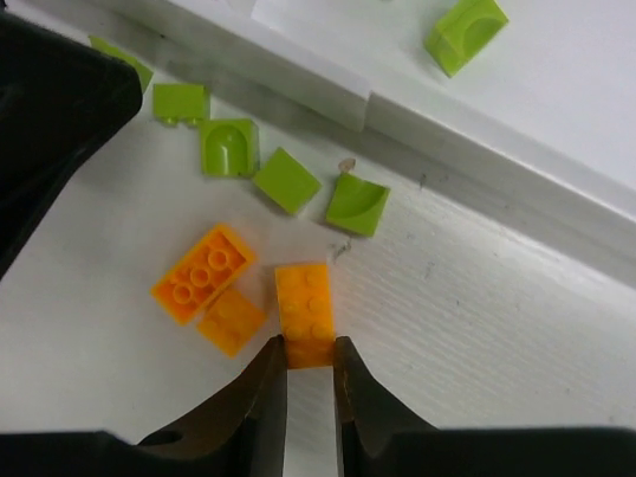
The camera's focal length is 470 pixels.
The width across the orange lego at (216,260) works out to 1.6 centimeters.
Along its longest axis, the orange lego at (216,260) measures 3.3 centimeters.
